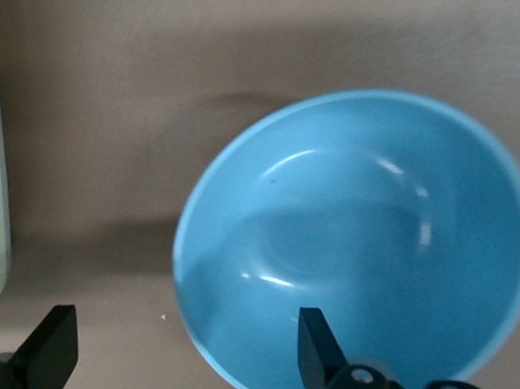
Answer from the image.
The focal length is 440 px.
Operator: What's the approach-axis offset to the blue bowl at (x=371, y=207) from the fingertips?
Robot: 5 centimetres forward.
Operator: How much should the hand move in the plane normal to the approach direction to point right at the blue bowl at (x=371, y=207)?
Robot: It's 9 centimetres right and 4 centimetres up.
